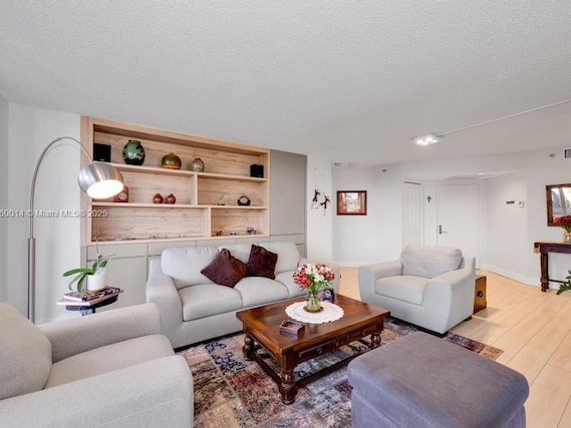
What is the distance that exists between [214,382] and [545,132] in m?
4.74

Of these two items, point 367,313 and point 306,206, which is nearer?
point 367,313

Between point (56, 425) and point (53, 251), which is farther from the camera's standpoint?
point (53, 251)

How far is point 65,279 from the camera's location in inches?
115

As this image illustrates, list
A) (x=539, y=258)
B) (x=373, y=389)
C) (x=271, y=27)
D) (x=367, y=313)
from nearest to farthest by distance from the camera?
(x=373, y=389), (x=271, y=27), (x=367, y=313), (x=539, y=258)

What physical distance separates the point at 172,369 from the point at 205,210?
2.89 metres

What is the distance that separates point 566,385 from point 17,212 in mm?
4913

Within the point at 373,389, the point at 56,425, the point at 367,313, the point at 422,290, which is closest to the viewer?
the point at 56,425

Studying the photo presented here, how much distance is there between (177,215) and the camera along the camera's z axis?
3.73m

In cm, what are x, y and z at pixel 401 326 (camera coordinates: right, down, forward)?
(128, 122, 273)

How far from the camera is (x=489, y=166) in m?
4.51

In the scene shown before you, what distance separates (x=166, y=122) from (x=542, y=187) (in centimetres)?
587

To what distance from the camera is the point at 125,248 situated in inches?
123

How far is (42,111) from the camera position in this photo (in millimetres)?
2795

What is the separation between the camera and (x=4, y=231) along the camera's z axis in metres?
2.57

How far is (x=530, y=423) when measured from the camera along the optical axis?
1437 millimetres

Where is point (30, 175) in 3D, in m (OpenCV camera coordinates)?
(-2.59, -0.39, 2.76)

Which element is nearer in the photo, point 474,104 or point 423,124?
point 474,104

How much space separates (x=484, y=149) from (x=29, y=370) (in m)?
5.53

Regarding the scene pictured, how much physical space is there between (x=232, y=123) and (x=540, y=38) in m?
2.66

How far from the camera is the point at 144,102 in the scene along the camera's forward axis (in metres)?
2.53

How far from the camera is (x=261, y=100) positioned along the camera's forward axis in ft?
7.88

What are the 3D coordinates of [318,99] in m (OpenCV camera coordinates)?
(0.31, -1.05, 2.34)
